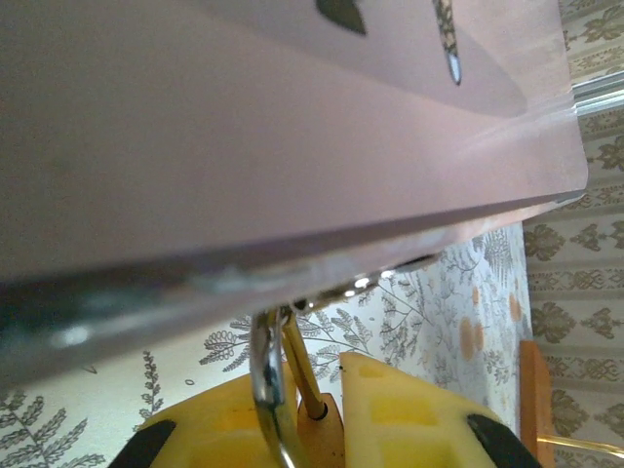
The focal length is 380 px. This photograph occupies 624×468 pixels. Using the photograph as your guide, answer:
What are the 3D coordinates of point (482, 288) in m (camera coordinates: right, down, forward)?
(0.177, 0.057, 0.401)

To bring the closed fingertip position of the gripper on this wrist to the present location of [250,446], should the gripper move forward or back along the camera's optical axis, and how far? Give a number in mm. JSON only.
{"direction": "back", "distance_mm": 37}

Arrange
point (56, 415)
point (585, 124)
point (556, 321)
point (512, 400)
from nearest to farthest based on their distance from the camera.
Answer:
point (56, 415)
point (512, 400)
point (556, 321)
point (585, 124)

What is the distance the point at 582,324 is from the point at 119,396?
2.348ft

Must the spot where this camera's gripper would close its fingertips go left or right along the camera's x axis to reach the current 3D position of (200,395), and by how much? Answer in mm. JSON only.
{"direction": "left", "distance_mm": 24}

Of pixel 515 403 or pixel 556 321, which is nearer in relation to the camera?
pixel 515 403

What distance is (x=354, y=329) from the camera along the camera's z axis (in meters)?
0.196

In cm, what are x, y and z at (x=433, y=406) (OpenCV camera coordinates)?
(2.2, 3.1, 6.9)

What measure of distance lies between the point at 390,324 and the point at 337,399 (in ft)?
0.217

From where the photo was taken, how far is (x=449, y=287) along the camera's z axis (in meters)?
0.320

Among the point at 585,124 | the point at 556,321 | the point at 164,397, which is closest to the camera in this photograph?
the point at 164,397

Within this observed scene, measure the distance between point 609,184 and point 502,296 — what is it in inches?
14.01

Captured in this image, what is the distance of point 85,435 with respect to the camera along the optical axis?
0.093 m

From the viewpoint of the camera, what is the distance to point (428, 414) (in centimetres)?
6.9

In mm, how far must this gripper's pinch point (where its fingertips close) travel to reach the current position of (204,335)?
49

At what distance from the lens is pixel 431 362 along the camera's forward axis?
0.885ft

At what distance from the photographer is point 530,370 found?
492 mm

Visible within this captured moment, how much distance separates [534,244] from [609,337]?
18.5 centimetres

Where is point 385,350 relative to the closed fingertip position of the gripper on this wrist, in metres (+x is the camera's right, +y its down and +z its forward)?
(0.039, 0.032, 0.125)

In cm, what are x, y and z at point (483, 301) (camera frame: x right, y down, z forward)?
(17.6, 7.1, 39.8)

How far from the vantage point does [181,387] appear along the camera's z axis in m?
0.116

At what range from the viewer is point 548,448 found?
19.38 inches

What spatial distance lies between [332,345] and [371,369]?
0.101 meters

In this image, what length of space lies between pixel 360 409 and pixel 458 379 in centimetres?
28.1

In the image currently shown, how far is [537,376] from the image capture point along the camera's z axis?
1.639 ft

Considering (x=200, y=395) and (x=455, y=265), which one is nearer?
(x=200, y=395)

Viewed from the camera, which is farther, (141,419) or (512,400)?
(512,400)
